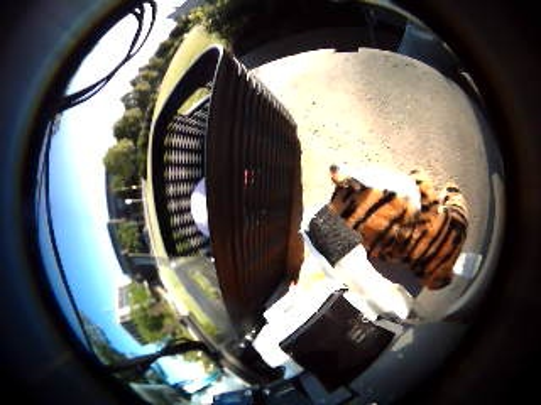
closest to lens, the spot at pixel (345, 149) or the spot at pixel (381, 220) = The spot at pixel (381, 220).
Euclidean distance the spot at pixel (345, 149) to the spot at pixel (349, 186) = 85 mm.
measured depth of the spot at pixel (355, 98) = 120 mm.
nearest to cam (the spot at pixel (366, 137)|the spot at pixel (220, 235)) = The spot at pixel (220, 235).
the spot at pixel (349, 186) z-depth = 90 mm.
